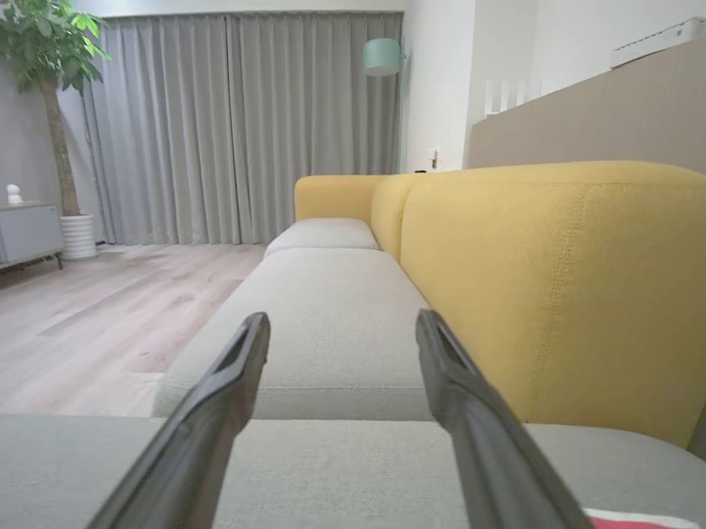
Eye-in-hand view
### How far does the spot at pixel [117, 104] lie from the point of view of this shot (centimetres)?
333.6 cm

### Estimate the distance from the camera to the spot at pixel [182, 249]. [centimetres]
337.1 cm

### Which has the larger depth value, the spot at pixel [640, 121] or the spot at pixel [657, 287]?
The spot at pixel [640, 121]

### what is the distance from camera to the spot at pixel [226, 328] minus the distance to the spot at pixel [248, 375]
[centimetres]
62.6 cm

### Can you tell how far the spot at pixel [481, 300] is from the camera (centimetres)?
68.2 cm

